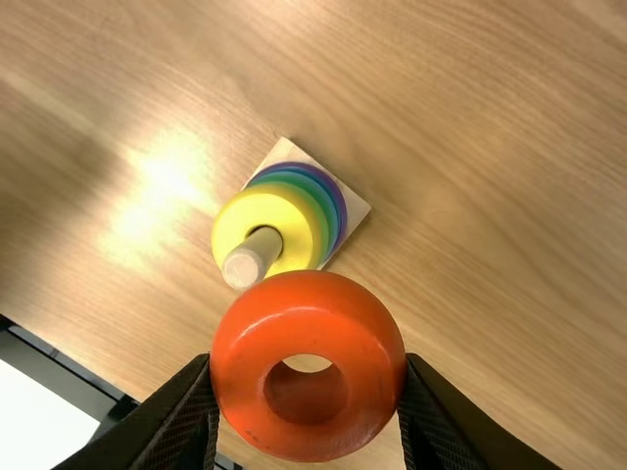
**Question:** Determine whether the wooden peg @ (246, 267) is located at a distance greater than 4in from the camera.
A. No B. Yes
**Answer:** B. Yes

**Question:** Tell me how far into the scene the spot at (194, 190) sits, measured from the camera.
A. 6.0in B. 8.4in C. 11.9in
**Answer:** C. 11.9in

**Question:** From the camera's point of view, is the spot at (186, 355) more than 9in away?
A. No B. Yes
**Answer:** B. Yes

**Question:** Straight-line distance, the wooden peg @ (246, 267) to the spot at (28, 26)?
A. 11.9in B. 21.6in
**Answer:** A. 11.9in

